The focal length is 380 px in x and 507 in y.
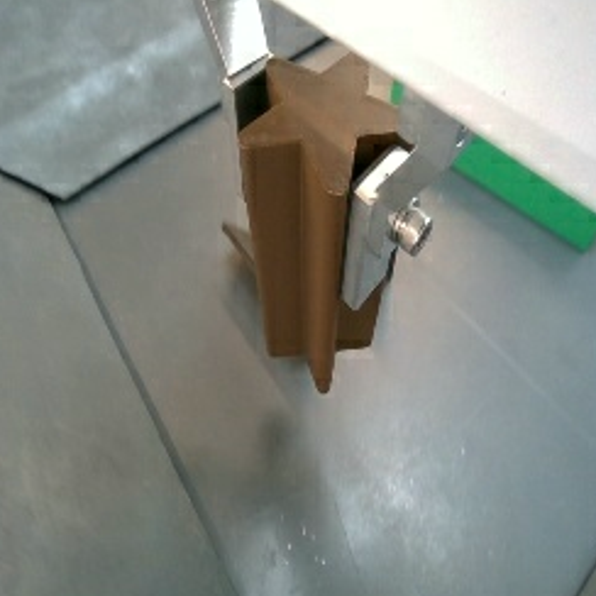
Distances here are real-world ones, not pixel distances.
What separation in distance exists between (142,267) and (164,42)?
22.8 centimetres

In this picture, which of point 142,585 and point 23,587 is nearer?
point 23,587

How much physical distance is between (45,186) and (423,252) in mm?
409

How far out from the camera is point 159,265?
379 millimetres

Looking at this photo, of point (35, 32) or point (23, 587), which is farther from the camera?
point (35, 32)

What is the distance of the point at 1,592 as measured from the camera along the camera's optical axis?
0.574 ft

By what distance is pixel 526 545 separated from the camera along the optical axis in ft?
0.847

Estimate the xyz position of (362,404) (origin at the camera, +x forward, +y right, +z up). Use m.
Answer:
(0.307, 0.052, -0.064)

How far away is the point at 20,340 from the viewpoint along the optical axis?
0.896ft

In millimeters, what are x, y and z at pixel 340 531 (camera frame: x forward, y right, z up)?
(266, 30, -123)

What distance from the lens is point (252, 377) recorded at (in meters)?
0.321

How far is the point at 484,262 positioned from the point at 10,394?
0.392 metres

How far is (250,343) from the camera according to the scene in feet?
1.101

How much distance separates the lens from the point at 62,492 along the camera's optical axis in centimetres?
22.0

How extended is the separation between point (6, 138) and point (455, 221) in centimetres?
48.0

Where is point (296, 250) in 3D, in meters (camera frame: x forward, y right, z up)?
(0.137, 0.000, 0.013)

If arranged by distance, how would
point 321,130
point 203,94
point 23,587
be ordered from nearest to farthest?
point 321,130 < point 23,587 < point 203,94

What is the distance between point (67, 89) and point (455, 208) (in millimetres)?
438

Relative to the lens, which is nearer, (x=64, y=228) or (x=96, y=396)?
(x=96, y=396)

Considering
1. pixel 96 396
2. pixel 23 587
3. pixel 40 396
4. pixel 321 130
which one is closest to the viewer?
pixel 321 130

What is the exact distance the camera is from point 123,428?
0.274 m

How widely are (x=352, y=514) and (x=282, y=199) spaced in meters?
0.208

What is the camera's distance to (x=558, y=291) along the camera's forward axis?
0.347 meters
